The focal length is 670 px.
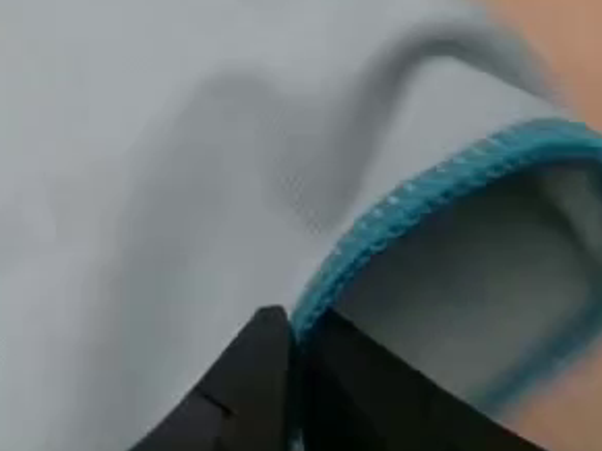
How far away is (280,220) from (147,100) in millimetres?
49

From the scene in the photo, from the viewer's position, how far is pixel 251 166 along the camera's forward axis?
146mm

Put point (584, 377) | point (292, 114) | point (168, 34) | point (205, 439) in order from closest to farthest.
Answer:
1. point (205, 439)
2. point (584, 377)
3. point (292, 114)
4. point (168, 34)

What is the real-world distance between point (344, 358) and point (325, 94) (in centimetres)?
7.4

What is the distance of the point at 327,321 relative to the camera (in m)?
0.097

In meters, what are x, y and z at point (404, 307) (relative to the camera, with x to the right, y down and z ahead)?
(0.018, 0.015, 0.126)

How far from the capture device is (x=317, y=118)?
5.60 inches

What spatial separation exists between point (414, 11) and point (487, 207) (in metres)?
0.045

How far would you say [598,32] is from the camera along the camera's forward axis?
0.438 feet

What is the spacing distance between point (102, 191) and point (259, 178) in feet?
0.133

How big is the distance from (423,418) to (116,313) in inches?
3.63

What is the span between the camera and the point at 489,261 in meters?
0.125

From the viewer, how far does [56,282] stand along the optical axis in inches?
5.99

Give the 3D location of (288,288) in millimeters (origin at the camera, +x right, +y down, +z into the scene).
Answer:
(-3, 12, 134)

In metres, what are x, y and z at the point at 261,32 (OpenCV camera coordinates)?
(-0.010, -0.045, 0.156)

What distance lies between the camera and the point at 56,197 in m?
0.160

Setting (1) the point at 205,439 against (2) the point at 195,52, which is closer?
(1) the point at 205,439

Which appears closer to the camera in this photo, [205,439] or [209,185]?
[205,439]

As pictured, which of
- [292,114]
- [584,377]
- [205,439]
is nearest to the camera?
[205,439]

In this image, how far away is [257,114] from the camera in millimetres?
149

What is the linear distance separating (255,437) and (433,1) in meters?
0.108

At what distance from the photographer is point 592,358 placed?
117 millimetres

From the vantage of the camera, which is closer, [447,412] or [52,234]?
[447,412]
